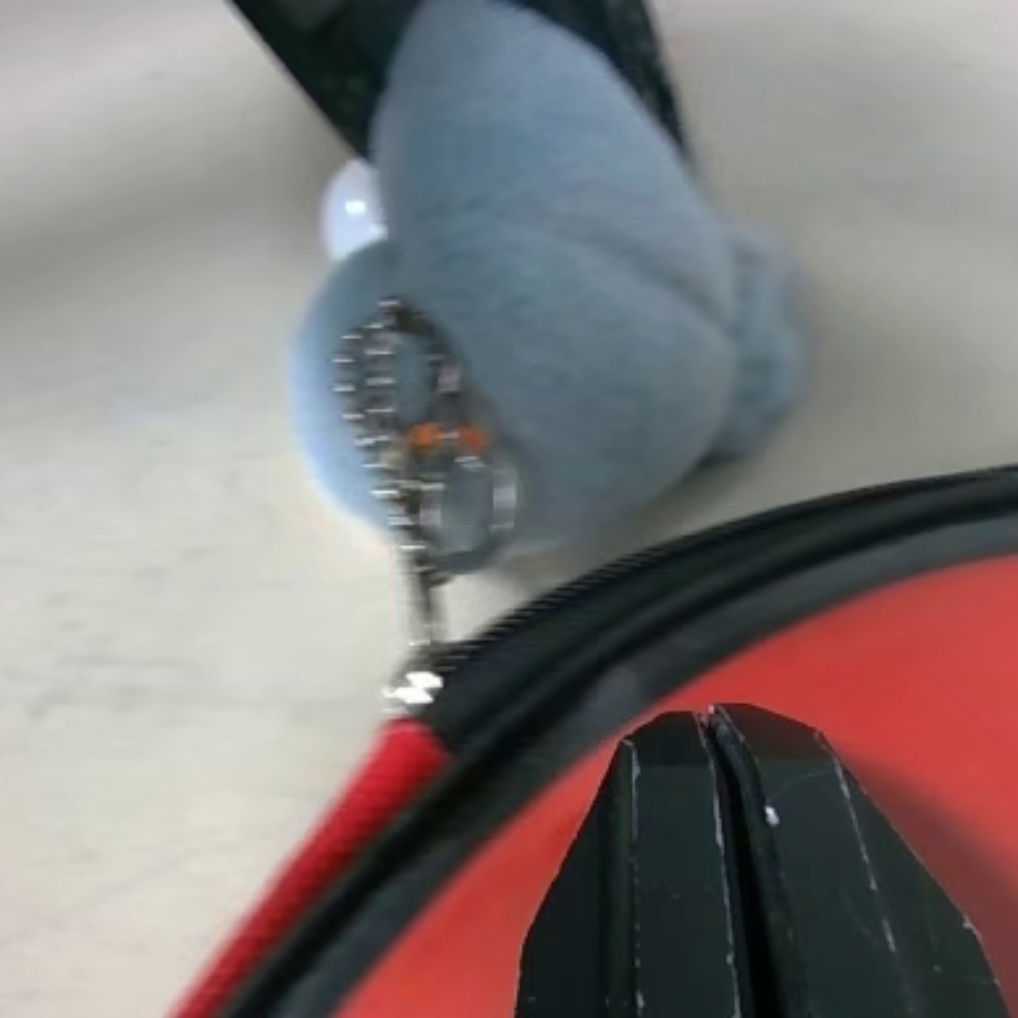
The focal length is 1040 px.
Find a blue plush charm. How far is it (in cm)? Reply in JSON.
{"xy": [617, 329], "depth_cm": 12.4}
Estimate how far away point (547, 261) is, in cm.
12.2
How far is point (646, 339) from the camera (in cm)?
12.6
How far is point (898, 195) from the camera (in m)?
0.184
